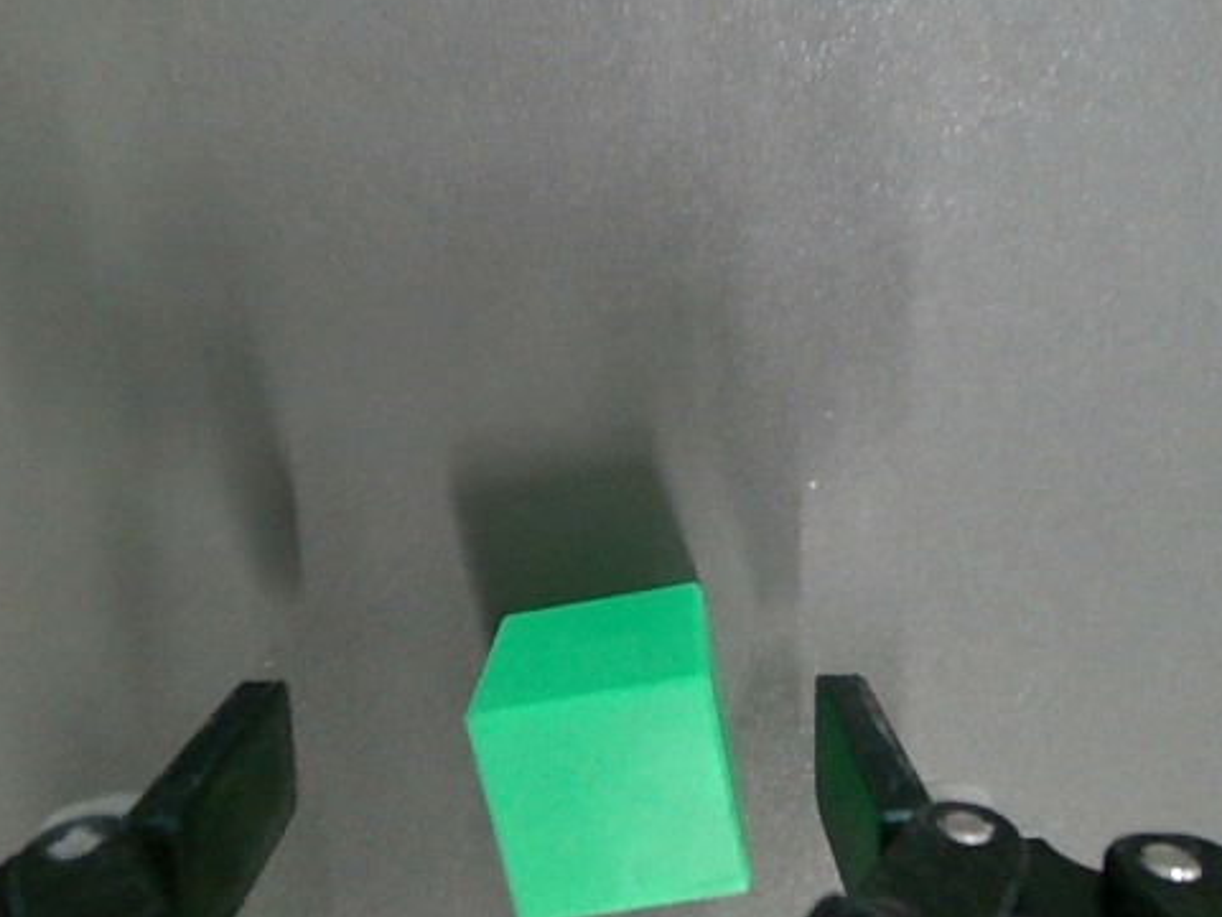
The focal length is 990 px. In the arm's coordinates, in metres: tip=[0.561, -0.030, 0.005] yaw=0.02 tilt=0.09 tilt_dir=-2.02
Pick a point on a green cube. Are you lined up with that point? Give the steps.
Green cube: pixel (612, 755)
Spot straight below the gripper: (557, 751)
Offset right in the picture ≈ 0.011 m
Offset up in the picture ≈ 0.015 m
Picture right, in the arm's axes = (cos(yaw), sin(yaw)) = (cos(0.02), sin(0.02)) = (1.000, 0.020)
Picture up, in the arm's axes = (-sin(yaw), cos(yaw)) = (-0.020, 1.000)
Move = offset right · picture right + offset up · picture up = 0.011 · (1.000, 0.020) + 0.015 · (-0.020, 1.000) = (0.011, 0.015) m
New position = tip + move = (0.561, -0.030) + (0.011, 0.015) = (0.572, -0.015) m
Distance to move = √(0.011² + 0.015²) = 0.019 m
Lined up (within 0.02 m)? 0.019 < 0.02, so yes
